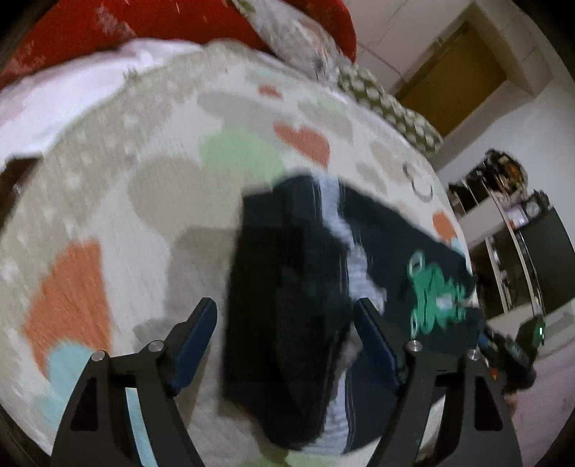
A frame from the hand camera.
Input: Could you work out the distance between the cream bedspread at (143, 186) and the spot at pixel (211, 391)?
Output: Roughly 16 centimeters.
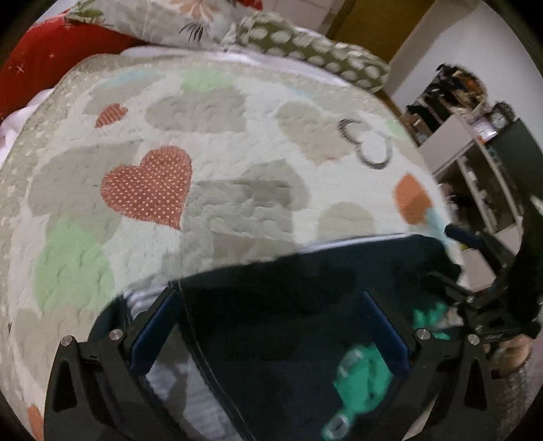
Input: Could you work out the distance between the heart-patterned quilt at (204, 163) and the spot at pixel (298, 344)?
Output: Roughly 18 centimeters.
